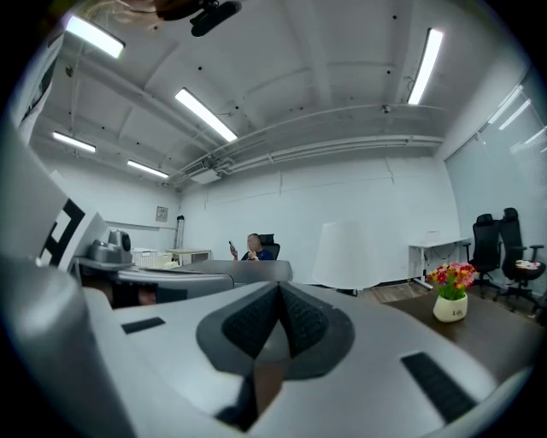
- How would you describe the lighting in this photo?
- The room is lit by bright, elongated white ceiling lights.
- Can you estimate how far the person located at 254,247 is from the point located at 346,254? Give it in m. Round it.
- approx 1.5 m
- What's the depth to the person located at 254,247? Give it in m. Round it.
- Looks like 1.7 m.
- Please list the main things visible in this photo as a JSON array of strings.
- ["gripper", "person", "office chairs", "flowers in a white pot", "dark table", "white desk", "ceiling lights", "ceiling pipes", "white walls"]
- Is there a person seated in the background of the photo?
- Yes, there is.
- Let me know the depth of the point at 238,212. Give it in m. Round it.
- The point at 238,212 sits about 3.2 m away.
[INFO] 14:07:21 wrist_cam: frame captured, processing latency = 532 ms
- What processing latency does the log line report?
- 532 ms
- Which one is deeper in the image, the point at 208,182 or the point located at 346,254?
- The point at 208,182 sits farther back.
